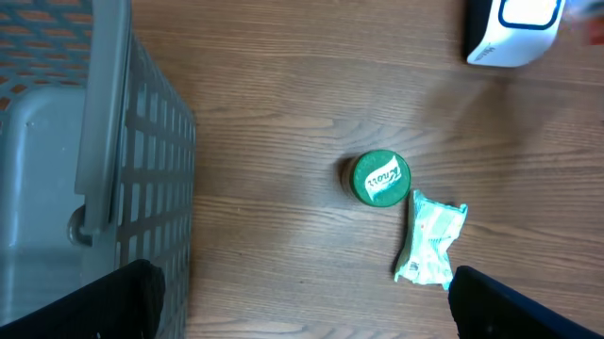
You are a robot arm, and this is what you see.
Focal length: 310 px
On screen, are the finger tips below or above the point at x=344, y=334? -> above
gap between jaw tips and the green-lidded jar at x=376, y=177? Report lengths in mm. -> 255
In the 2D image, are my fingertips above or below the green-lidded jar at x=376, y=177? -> below
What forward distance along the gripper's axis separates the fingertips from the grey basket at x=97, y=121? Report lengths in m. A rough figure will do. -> 0.07
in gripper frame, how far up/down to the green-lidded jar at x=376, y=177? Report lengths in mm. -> down by 83
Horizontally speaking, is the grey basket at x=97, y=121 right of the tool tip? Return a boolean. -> false
